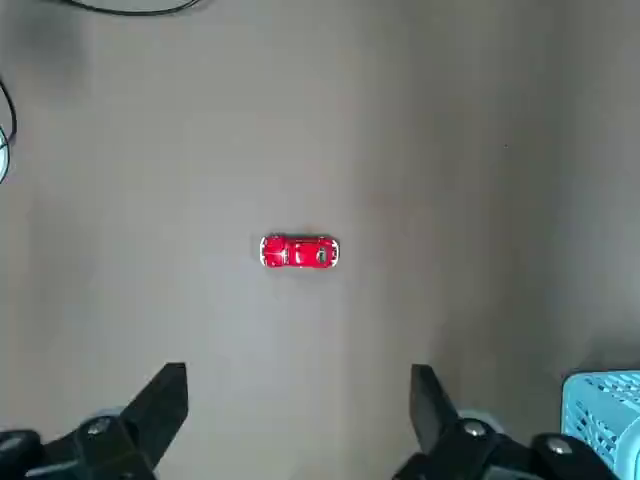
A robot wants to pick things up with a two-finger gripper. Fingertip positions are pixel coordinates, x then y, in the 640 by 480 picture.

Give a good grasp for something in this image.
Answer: [[298, 232], [298, 270]]

